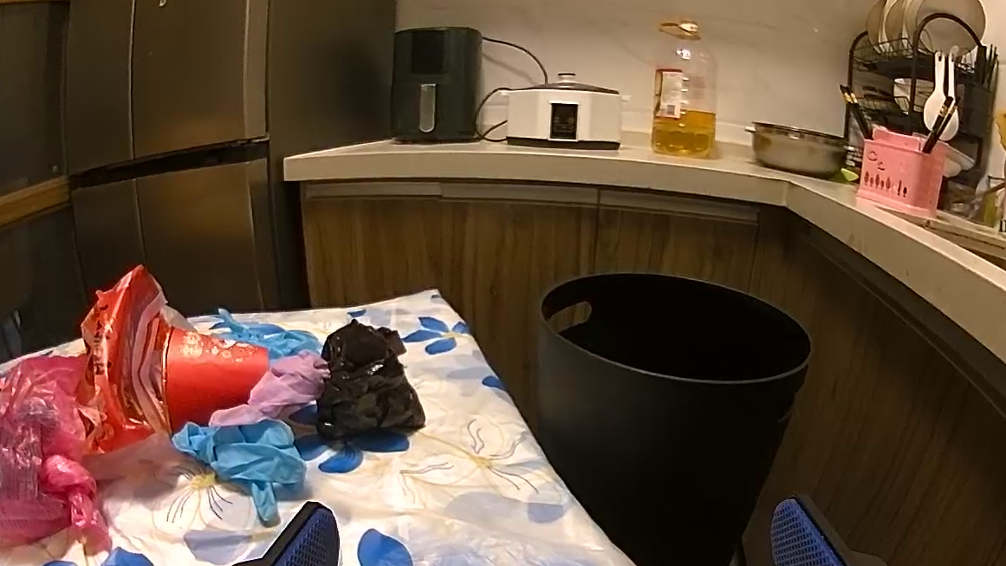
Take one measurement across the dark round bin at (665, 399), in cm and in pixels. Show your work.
Physical size ~ 19.0 cm
Opposite edges: (538, 392), (765, 479)
Apparent size = sqrt((765 - 538)**2 + (479 - 392)**2) = 243 px
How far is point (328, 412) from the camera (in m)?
0.333
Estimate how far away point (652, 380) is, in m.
0.319
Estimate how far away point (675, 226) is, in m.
0.911
